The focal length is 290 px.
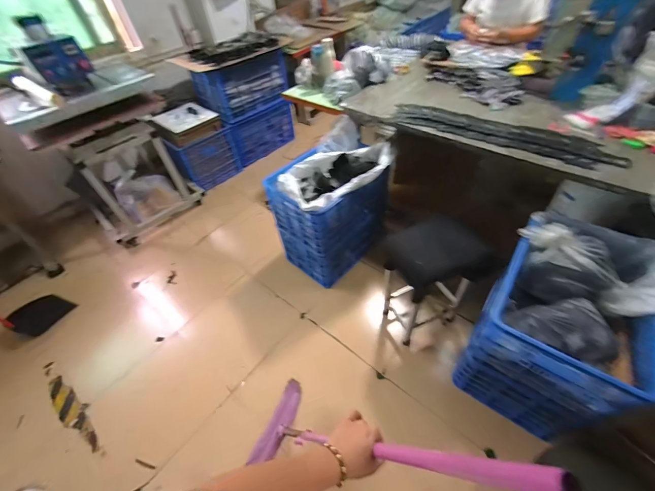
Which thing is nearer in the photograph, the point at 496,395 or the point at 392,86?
the point at 496,395

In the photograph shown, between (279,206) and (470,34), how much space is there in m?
1.720

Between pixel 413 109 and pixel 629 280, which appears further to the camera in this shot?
pixel 413 109

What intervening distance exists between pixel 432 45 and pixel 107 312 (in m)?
2.478

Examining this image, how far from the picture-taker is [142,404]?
138.4 centimetres

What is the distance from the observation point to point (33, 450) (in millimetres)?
1217

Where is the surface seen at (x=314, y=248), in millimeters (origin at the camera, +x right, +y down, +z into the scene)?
(-69, 14, 1488)

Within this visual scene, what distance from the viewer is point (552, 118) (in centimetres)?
128.5

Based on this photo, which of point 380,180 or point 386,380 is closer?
point 386,380

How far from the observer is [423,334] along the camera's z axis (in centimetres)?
147.1

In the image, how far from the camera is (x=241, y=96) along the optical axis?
224.7 centimetres

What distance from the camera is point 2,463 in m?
1.166

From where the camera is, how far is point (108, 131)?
1.520 m

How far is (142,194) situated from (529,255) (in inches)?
91.41

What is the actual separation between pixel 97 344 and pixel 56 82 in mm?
1330

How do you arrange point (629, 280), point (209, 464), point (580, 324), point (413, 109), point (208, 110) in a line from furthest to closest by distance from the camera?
point (208, 110), point (413, 109), point (209, 464), point (629, 280), point (580, 324)

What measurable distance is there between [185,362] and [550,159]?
6.244 feet

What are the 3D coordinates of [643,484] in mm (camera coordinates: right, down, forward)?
(1154, 874, 1058)

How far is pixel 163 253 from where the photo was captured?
2.011 meters

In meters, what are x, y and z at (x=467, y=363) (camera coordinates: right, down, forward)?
(0.557, 0.471, 1.149)

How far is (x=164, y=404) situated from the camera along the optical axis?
138.1cm

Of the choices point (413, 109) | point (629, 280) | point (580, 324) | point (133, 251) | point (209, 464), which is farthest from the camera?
point (133, 251)

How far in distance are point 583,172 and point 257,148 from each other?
2325 millimetres
